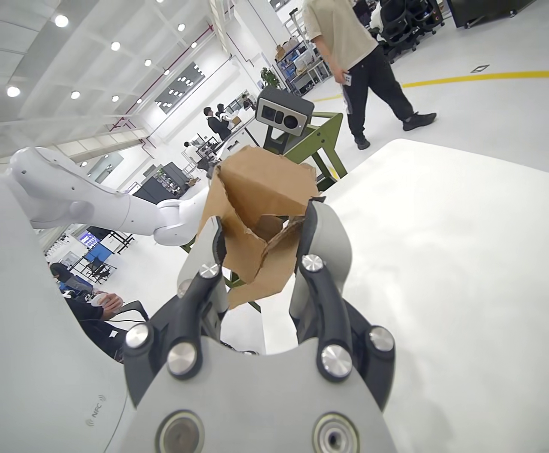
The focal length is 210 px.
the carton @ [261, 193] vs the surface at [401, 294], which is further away the surface at [401, 294]
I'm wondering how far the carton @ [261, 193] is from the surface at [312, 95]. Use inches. 231.1 inches
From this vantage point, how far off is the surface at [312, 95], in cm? 491.2 centimetres
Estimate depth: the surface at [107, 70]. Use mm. 4251 millimetres
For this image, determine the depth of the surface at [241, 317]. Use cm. 143.2 centimetres
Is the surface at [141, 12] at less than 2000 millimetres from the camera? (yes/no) no
